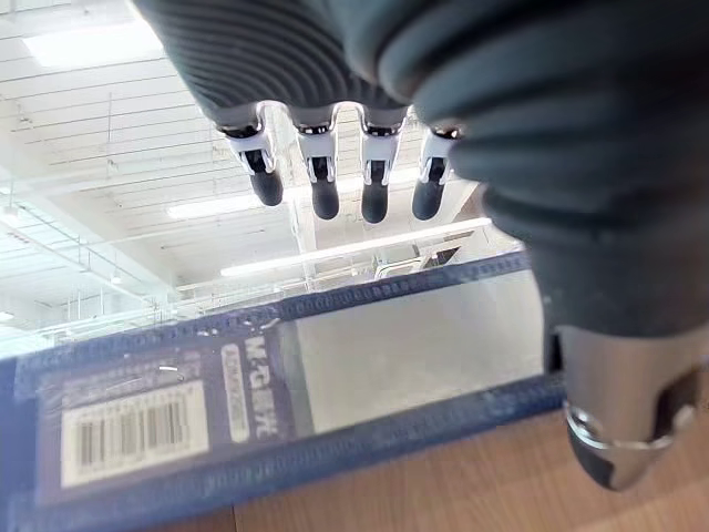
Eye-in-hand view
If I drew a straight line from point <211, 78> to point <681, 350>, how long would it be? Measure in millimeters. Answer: 100 mm
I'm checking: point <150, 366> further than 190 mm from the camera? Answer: Nope
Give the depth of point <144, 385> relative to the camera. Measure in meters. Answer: 0.083 m
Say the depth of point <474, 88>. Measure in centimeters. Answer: 5.0 cm
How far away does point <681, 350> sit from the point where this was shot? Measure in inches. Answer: 2.1 in
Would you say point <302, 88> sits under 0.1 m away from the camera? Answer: Yep
